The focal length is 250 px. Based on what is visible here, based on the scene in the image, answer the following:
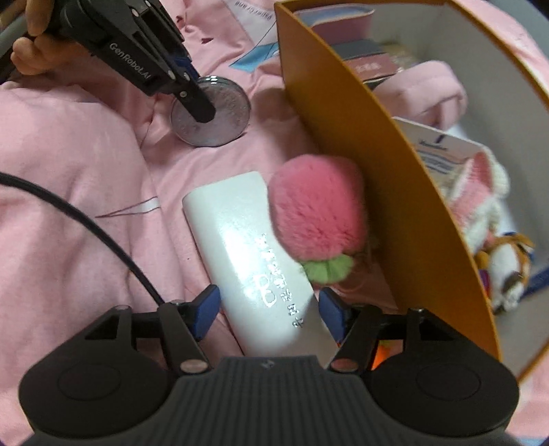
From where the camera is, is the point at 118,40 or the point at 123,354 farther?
the point at 118,40

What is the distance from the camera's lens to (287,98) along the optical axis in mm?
218

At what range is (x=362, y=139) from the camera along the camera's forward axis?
0.125 meters

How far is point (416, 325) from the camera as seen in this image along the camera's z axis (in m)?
0.071

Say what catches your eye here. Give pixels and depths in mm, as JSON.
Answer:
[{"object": "white case", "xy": [240, 247], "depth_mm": 154}]

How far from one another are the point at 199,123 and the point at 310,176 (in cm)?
10.5

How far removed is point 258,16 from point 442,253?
0.914 feet

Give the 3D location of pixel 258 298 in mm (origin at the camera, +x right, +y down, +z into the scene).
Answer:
(-7, 39, 147)

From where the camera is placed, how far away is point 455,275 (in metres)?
0.090

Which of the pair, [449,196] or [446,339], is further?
[449,196]

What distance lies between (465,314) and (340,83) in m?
0.131

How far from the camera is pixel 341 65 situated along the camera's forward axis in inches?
4.08

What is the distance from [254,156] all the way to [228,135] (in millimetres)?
29

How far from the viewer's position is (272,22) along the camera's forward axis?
20.7cm

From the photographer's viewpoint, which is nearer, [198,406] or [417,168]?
[198,406]

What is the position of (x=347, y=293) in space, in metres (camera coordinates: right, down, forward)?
(0.057, 0.045, 0.177)

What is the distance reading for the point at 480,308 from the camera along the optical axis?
3.01 inches

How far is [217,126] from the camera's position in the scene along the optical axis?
0.194 metres
